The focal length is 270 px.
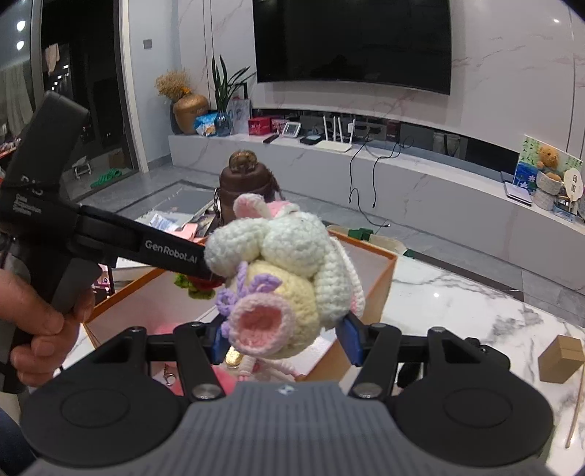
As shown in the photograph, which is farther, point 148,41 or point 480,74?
point 148,41

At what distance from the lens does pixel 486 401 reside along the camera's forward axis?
44 mm

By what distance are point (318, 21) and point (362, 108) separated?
1.882ft

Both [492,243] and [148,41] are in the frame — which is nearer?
[492,243]

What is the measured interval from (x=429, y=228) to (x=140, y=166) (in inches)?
97.74

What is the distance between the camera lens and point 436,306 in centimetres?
37.0

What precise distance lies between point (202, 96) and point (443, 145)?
1.878 meters

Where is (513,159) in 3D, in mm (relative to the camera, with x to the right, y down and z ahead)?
(1168, -452, 1006)

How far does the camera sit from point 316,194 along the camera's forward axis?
1557 mm

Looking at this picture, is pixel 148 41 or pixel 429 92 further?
pixel 148 41

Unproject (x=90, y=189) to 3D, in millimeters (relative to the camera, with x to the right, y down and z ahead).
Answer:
(-1936, -564, 2155)

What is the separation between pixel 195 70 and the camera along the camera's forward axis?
1.951 metres

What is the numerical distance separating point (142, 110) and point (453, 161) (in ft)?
8.290

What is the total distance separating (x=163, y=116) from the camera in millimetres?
2232

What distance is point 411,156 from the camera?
1.310m

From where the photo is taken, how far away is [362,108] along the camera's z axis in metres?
1.382

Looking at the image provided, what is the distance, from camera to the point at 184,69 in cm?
201.9
